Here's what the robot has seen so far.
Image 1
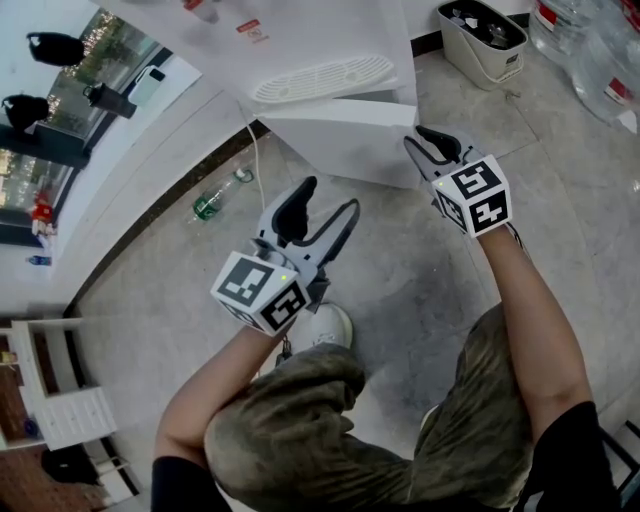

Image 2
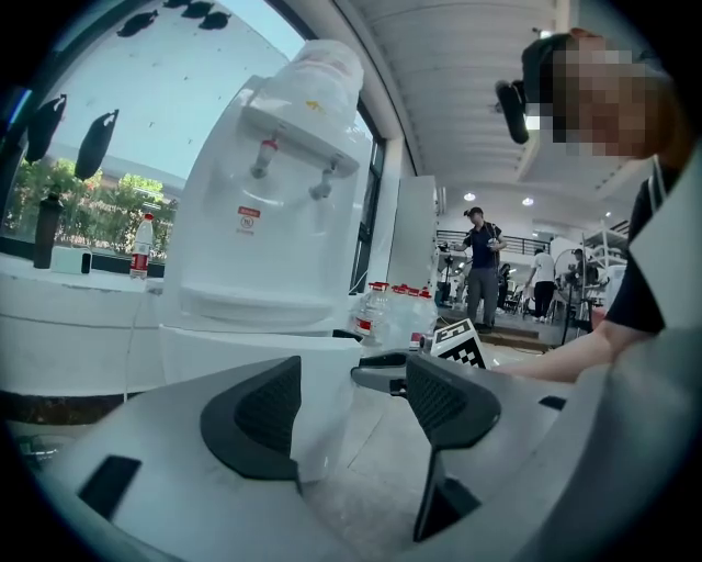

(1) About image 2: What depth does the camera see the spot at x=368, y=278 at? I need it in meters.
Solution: Close to 1.836 m.
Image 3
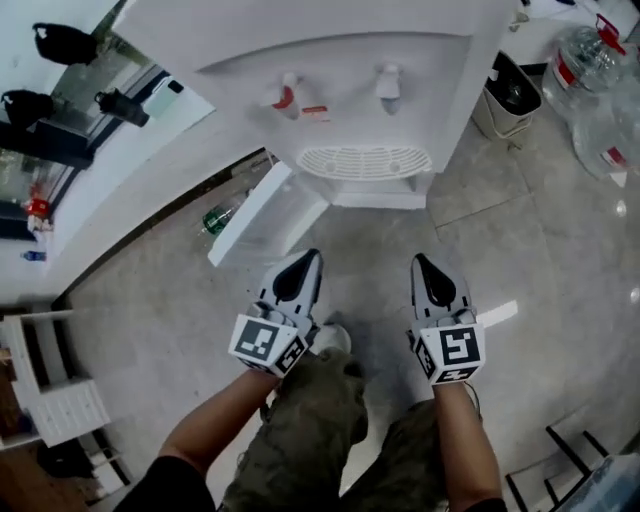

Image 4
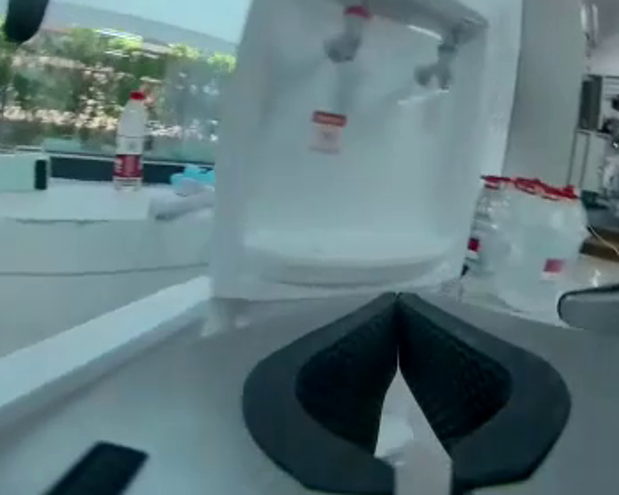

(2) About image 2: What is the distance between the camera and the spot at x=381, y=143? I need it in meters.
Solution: I'd say 1.962 m.
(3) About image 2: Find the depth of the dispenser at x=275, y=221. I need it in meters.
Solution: Depth: 0.253 m.
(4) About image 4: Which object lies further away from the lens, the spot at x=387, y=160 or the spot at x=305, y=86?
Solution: The spot at x=387, y=160 is the farther one.
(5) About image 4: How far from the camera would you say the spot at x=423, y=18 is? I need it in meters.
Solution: Close to 0.211 m.
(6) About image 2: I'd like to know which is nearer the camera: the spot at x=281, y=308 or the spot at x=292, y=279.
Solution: Closer: the spot at x=281, y=308
